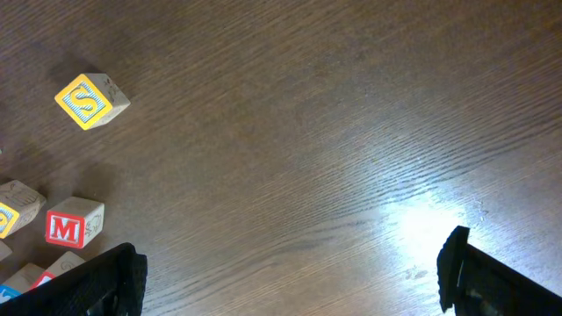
Query: between the spot at (207, 197) and the yellow-faced cube at (89, 101) which is further from camera
Options: the spot at (207, 197) | the yellow-faced cube at (89, 101)
Result: the spot at (207, 197)
Query: Does the red-faced cube at (71, 227) lie beyond 400mm of the camera?
Options: No | Yes
Result: No
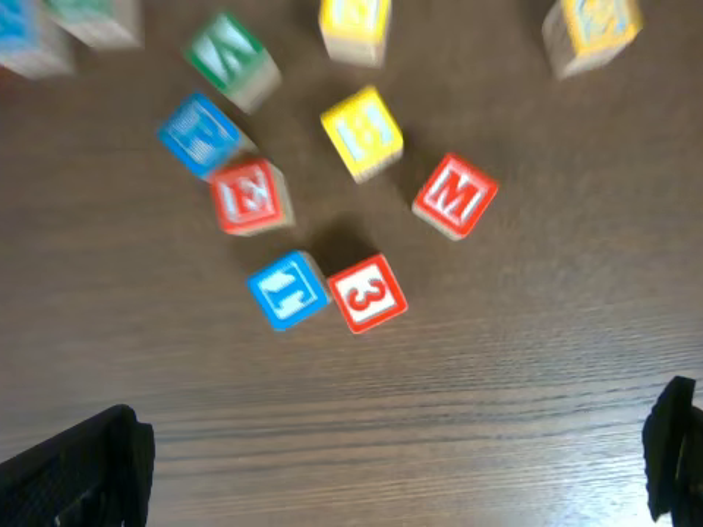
Query: Does the spot at (466, 62) lie beyond 140mm of the camera?
Options: No | Yes
Result: Yes
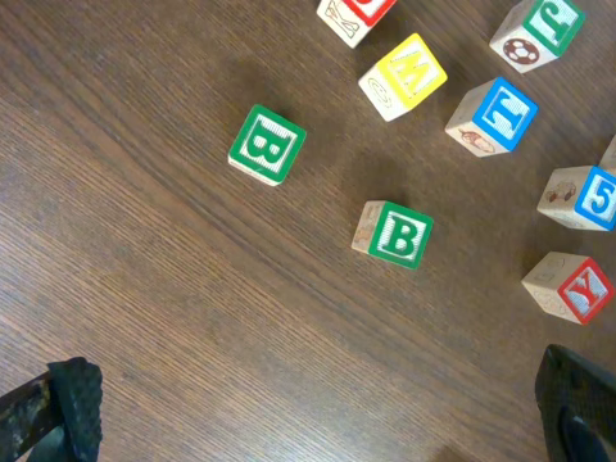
Query: Does the spot at (610, 244) lie beyond 200mm of the camera?
Options: Yes | No
Result: Yes
